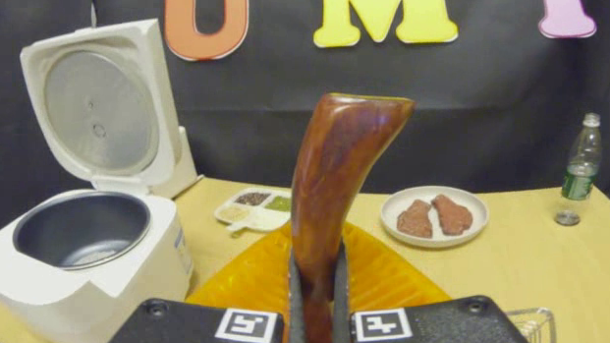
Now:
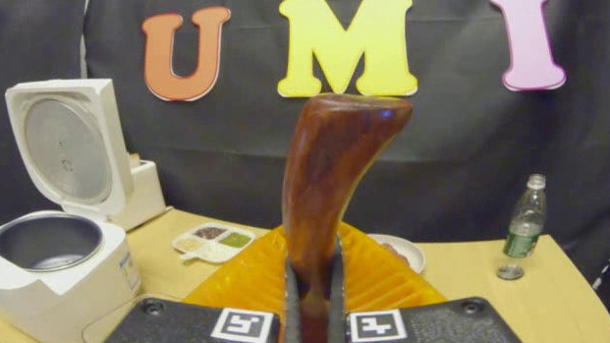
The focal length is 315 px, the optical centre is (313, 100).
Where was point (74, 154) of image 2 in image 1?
[109, 112]
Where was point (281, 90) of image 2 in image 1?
[318, 40]
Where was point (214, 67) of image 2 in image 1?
[243, 21]
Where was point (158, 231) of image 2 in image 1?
[195, 202]
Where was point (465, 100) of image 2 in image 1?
[504, 46]
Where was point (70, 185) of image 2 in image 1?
[101, 155]
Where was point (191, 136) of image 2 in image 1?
[220, 96]
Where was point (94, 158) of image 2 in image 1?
[135, 116]
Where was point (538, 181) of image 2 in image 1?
[593, 119]
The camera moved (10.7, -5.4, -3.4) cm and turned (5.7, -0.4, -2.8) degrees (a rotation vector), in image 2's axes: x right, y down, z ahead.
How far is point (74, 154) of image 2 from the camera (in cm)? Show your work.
In image 1: (109, 112)
Lens distortion: too large to triangulate
Depth ~ 36.7 cm
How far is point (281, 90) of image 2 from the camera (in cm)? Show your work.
In image 1: (318, 40)
Lens distortion: too large to triangulate
Depth ~ 80.2 cm
